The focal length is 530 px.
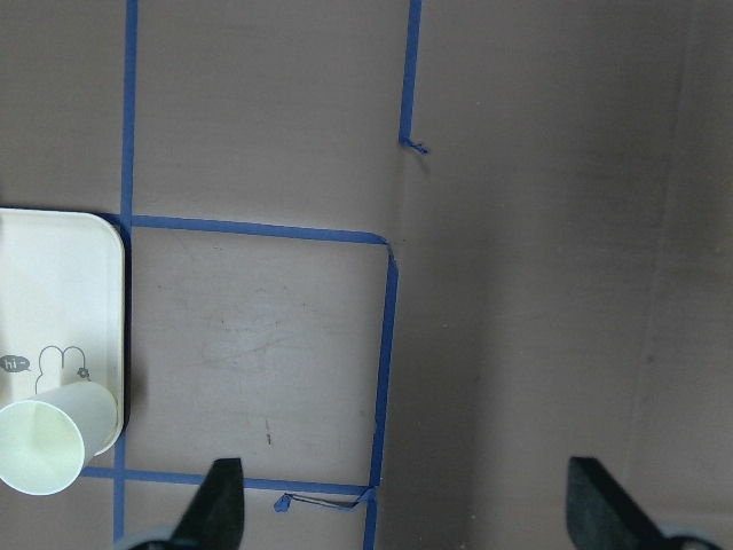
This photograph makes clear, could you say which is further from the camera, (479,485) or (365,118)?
(479,485)

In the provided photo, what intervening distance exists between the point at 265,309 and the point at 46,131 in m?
0.245

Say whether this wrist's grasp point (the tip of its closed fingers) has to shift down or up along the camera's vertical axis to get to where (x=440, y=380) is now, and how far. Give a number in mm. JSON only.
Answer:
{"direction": "down", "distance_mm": 39}

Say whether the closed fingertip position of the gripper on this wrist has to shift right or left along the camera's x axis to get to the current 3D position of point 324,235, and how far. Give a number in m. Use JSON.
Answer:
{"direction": "left", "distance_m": 0.053}

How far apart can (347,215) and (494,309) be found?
0.159 m

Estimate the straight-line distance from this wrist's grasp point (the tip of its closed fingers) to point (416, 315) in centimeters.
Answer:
32.8

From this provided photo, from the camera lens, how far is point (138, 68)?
1.501ft

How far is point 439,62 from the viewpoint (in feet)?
1.507

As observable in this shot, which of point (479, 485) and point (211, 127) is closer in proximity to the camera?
point (211, 127)

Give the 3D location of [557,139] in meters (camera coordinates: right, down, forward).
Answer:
(0.165, -0.122, 0.468)

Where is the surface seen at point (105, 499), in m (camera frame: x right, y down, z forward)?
(-0.251, 0.212, 0.506)

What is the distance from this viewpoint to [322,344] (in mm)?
488

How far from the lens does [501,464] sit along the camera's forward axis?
50.4cm

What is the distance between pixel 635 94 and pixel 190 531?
1.618ft

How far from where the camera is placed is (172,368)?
1.608ft

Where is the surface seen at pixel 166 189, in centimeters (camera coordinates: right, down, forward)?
(-17.9, -7.8, 47.0)

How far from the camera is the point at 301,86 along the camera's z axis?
1.511 feet

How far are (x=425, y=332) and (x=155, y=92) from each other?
319mm

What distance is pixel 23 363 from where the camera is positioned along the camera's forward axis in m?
0.488

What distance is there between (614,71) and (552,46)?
59mm

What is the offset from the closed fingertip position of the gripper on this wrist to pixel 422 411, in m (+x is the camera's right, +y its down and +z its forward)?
(0.037, 0.069, 0.337)

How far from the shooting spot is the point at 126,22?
1.486 feet

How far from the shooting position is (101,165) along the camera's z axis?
46.7 centimetres

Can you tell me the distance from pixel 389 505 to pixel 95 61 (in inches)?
18.94

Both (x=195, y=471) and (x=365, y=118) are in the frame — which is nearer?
(x=365, y=118)
